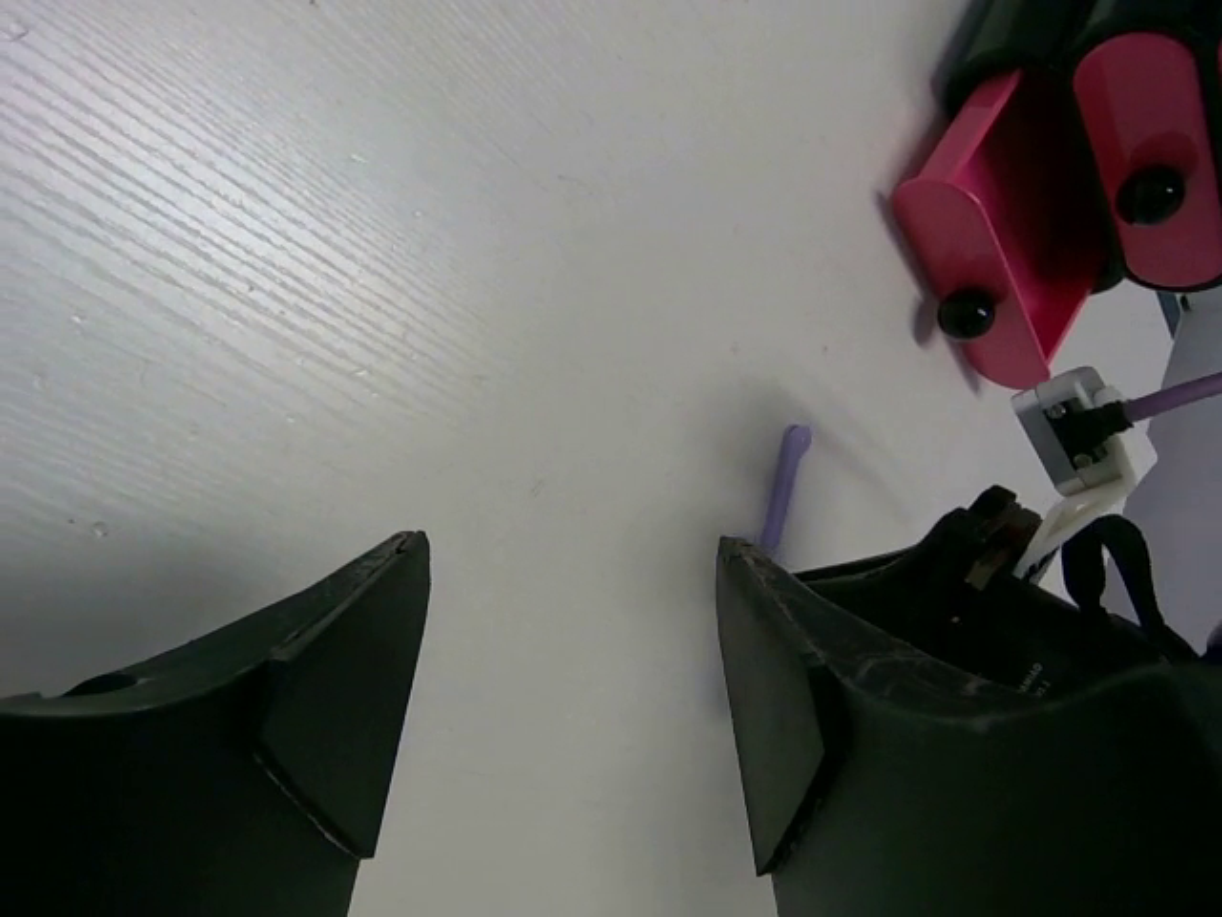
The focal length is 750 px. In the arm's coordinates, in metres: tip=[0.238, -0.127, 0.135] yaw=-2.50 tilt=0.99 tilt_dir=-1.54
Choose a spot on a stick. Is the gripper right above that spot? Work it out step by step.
Stick: pixel (783, 488)
Spot straight below the gripper: (332, 480)
Error right in the image ≈ 0.226 m
Error up in the image ≈ -0.024 m
Image right, in the arm's axes = (cos(yaw), sin(yaw)) = (cos(-2.50), sin(-2.50)) = (-0.801, -0.598)
Image up, in the arm's axes = (-sin(yaw), cos(yaw)) = (0.598, -0.801)
Move = error right × image right + error up × image up = 0.226 × (-0.801, -0.598) + (-0.024) × (0.598, -0.801) = (-0.195, -0.116) m
Goal = tip + move = (0.238, -0.127) + (-0.195, -0.116) = (0.043, -0.243) m
Distance to move = √((-0.195)² + (-0.116)²) = 0.227 m
Lined up (within 0.02 m)? 0.227 ≥ 0.02, so no
